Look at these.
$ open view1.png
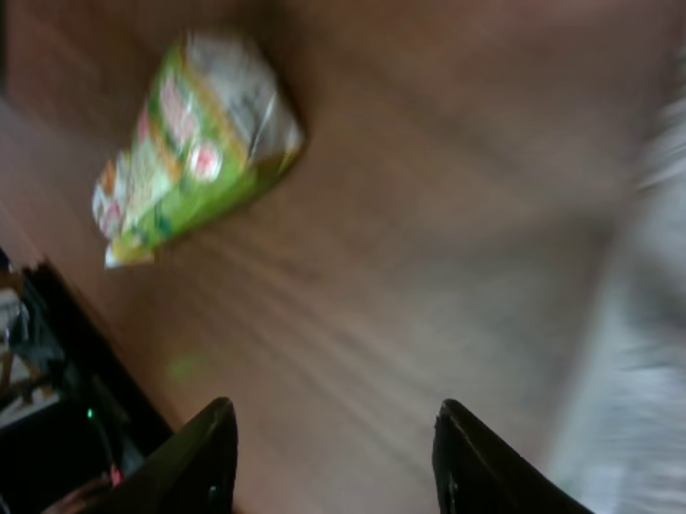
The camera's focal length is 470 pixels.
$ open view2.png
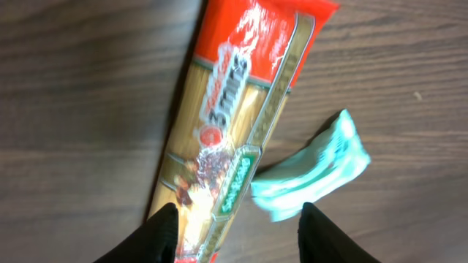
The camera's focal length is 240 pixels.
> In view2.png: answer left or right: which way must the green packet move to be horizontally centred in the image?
Left.
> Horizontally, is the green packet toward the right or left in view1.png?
Left.
